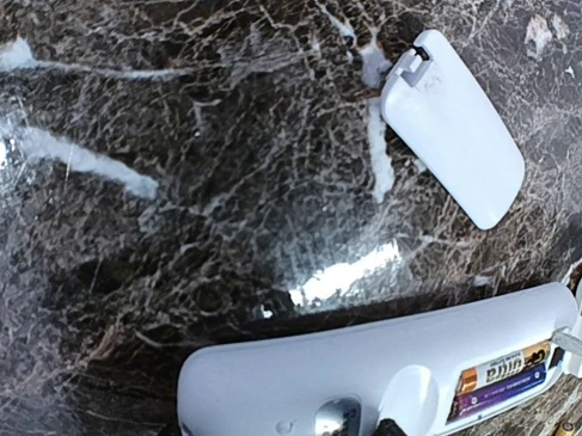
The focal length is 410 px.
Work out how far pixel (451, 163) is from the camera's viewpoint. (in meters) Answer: 0.10
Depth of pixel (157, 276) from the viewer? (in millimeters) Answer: 86
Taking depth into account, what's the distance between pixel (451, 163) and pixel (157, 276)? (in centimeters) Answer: 8
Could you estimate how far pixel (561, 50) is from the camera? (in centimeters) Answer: 11
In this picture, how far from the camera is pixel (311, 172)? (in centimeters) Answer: 9
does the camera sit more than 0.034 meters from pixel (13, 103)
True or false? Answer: True
